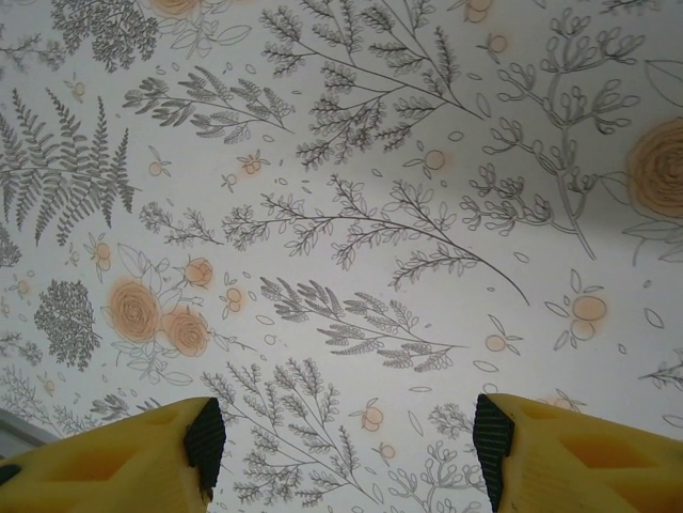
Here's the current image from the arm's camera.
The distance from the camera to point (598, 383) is 7.2 inches.
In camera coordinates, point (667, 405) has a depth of 6.9 inches.
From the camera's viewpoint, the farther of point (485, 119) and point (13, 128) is point (13, 128).
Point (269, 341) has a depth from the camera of 9.1 inches.
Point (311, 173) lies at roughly 8.4 inches from the camera.
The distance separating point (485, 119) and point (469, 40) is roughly 1.4 inches.
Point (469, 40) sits 7.2 inches from the camera.
